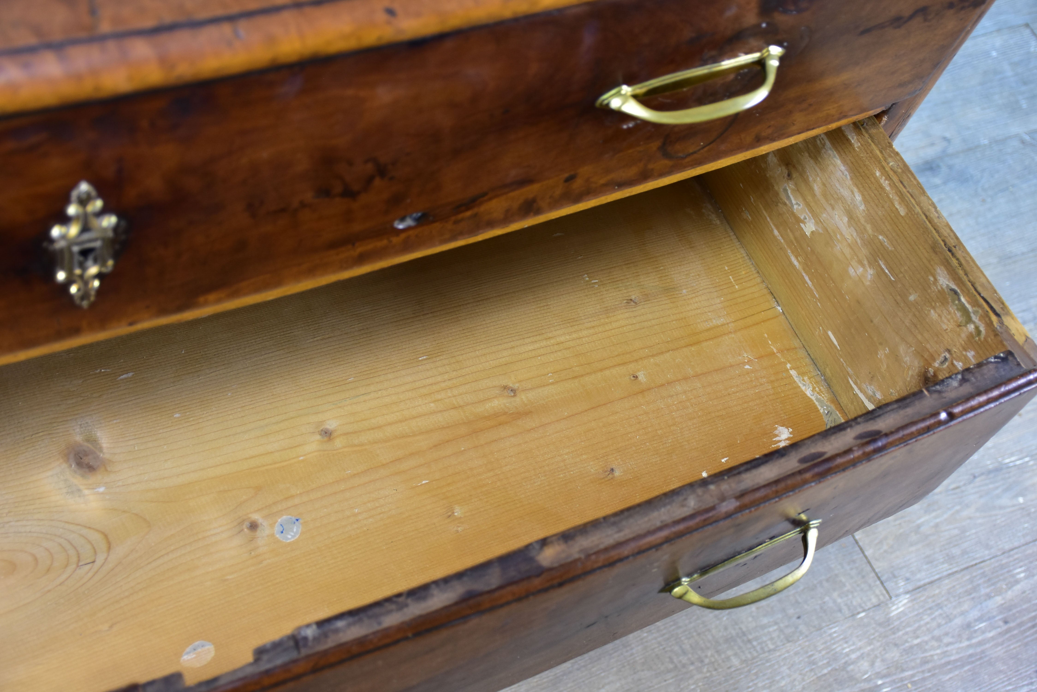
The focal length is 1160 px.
the brass drawer handle seen at (x=693, y=79) long side - 0.10 m
the ornate key plate long side - 0.06 m
the brass drawer handle seen at (x=693, y=79) → the ornate key plate seen at (x=84, y=244) length - 0.35 m
